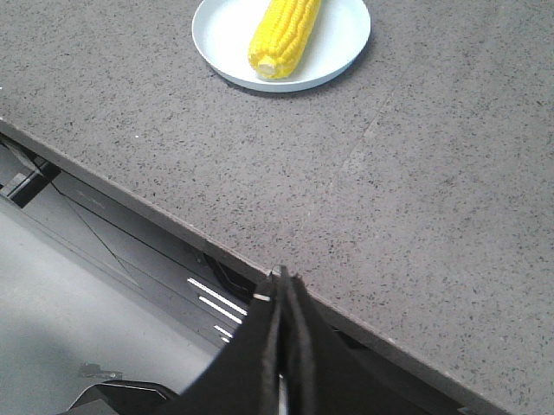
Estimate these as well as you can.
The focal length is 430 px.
Checking: how far is the white plate at pixel (342, 39) from my camera right now (cm)? A rough figure will do.
45
If you stretched a string from the grey speckled table at pixel (415, 199) straight to the white plate at pixel (342, 39), how long would it be (cm)? A rough figure will do.
20
Along the viewing direction, how far away is the grey speckled table at pixel (415, 199) (cm)? A rough figure will do.
35
Okay, the corn at pixel (285, 35) versus the spot at pixel (431, 312): which one's closer to the camera?
spot at pixel (431, 312)
The spot at pixel (69, 328) or the spot at pixel (310, 125), which one's closer?
spot at pixel (310, 125)
From the corn at pixel (285, 35), how far is the spot at pixel (69, 328) (cm)? A rough figure will do.
109
